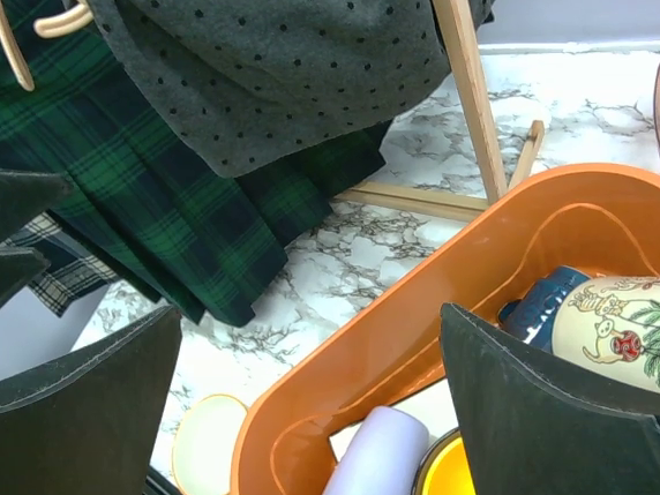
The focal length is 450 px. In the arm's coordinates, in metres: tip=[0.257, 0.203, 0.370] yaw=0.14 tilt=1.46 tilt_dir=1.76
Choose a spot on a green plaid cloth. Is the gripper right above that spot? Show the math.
Green plaid cloth: at (199, 239)
Spot straight below the gripper: (487, 465)
Error right in the image ~ -0.214 m
Error up in the image ~ 0.203 m
Image right, in the arm's axes = (cos(yaw), sin(yaw)) = (cos(0.14), sin(0.14)) = (0.990, 0.140)
Image up, in the arm's axes = (-sin(yaw), cos(yaw)) = (-0.140, 0.990)
Move = error right * image right + error up * image up = -0.214 * (0.990, 0.140) + 0.203 * (-0.140, 0.990) = (-0.240, 0.171) m
Goal = tip + move = (0.257, 0.203) + (-0.240, 0.171) = (0.017, 0.374) m
Length of the move = sqrt((-0.240)**2 + 0.171**2) = 0.295 m
Lined up (within 0.02 m)? 0.295 >= 0.02, so no
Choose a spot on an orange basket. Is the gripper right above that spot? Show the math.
Orange basket: at (595, 218)
Spot straight below the gripper: (487, 465)
Error right in the image ~ 0.136 m
Error up in the image ~ 0.156 m
Image right, in the arm's axes = (cos(yaw), sin(yaw)) = (cos(0.14), sin(0.14)) = (0.990, 0.140)
Image up, in the arm's axes = (-sin(yaw), cos(yaw)) = (-0.140, 0.990)
Move = error right * image right + error up * image up = 0.136 * (0.990, 0.140) + 0.156 * (-0.140, 0.990) = (0.113, 0.173) m
Goal = tip + move = (0.257, 0.203) + (0.113, 0.173) = (0.370, 0.376) m
Length of the move = sqrt(0.113**2 + 0.173**2) = 0.207 m
Lined up (within 0.02 m)? 0.207 >= 0.02, so no
